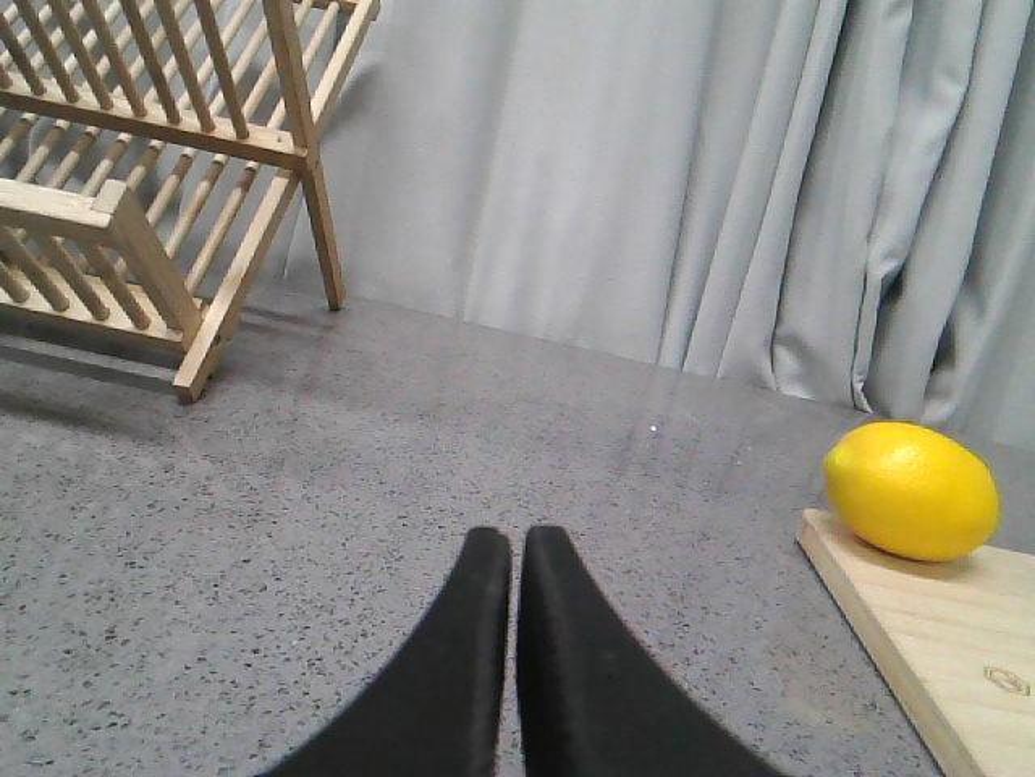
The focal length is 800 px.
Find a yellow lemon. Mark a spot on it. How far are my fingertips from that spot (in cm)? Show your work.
Where the fingertips would meet: pixel (515, 582), depth ≈ 11.6 cm
Yellow lemon: pixel (911, 492), depth ≈ 37.4 cm
Forward = object depth - fingertip depth = 37.4 - 11.6 = 25.8 cm
Right of the fingertips ≈ 18.3 cm
Down from the fingertips ≈ 3.1 cm
Total distance = sqrt(forward^2 + right^2 + down^2) = sqrt(25.8^2 + 18.3^2 + 3.1^2) = 31.8 cm
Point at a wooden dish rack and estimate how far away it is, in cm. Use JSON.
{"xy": [146, 152], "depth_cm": 54.6}
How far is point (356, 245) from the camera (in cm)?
76.9
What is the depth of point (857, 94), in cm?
68.8
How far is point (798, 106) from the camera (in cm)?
69.3
